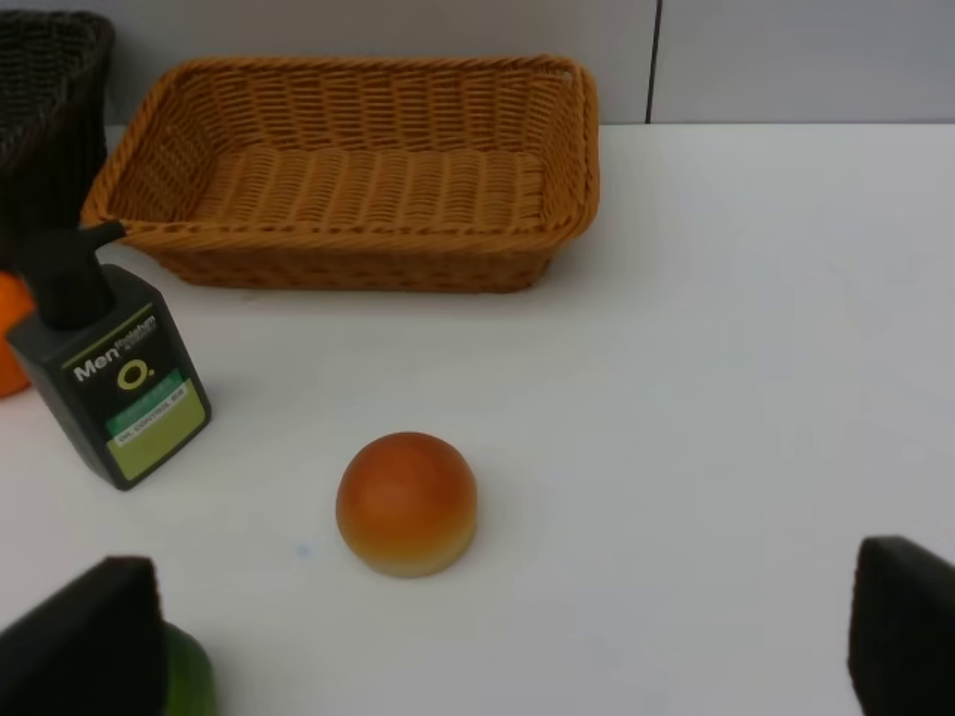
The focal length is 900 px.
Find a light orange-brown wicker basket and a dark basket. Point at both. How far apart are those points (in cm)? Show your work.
Light orange-brown wicker basket: pixel (270, 172), depth ≈ 65.2 cm
Dark basket: pixel (54, 52), depth ≈ 66.2 cm
Difference across the image ≈ 18.2 cm
Depth difference = 66.2 - 65.2 = 1.0 cm
Total distance = √(difference across the image² + depth difference²) = √(18.2² + 1.0²) = 18.2 cm
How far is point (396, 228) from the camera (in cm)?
49.9
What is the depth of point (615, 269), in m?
0.57
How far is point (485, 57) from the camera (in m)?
0.62
